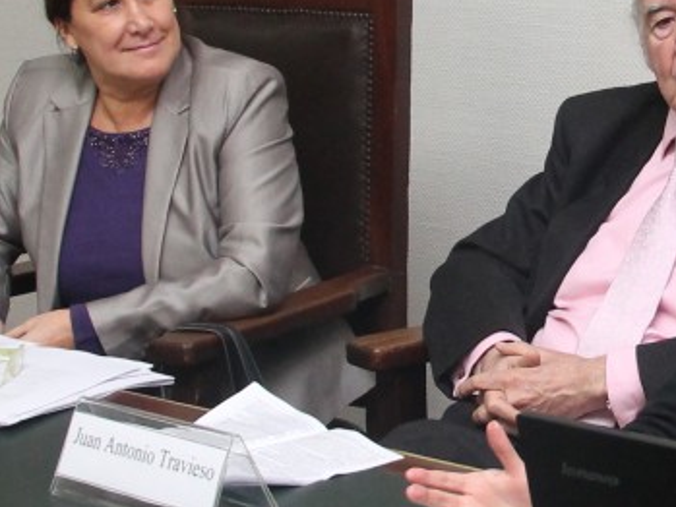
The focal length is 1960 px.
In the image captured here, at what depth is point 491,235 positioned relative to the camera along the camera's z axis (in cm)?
304

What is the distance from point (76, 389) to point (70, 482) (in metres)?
0.36

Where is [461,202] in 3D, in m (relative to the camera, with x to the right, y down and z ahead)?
(0.24, -0.10, 3.85)

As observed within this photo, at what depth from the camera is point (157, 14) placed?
3194 mm

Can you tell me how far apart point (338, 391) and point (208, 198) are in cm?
37

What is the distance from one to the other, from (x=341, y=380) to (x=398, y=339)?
1.30ft

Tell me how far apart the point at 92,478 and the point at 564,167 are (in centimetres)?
118

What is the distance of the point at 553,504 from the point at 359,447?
832 millimetres

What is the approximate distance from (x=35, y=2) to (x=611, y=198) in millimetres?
2102

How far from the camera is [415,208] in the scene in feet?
13.0

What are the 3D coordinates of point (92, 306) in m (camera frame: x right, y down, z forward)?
(-0.36, 0.08, 3.06)

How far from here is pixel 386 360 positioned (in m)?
2.79

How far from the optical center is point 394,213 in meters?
3.17

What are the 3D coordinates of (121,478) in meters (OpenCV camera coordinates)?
(-0.21, 0.22, 1.97)

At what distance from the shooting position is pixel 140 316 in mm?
3057

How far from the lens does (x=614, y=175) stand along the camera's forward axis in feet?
9.58

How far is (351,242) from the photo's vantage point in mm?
3251

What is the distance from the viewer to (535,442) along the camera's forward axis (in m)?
1.29
